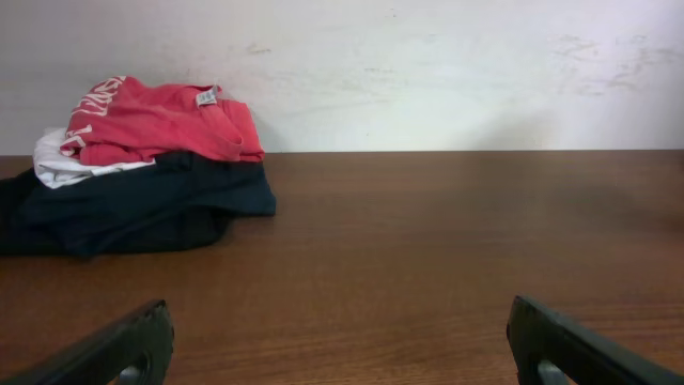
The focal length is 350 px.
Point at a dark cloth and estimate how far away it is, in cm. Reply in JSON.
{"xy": [160, 208], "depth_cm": 36.3}
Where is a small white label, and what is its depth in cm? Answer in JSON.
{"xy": [205, 97], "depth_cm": 47.5}
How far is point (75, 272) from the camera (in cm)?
34.1
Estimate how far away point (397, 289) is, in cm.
34.1
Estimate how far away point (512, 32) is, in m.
0.576
